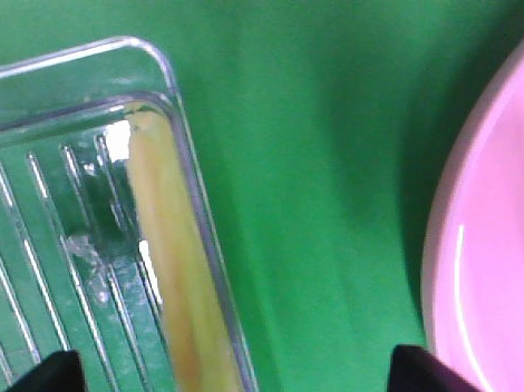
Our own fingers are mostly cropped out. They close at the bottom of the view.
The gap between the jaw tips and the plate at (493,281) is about 11.2 cm.
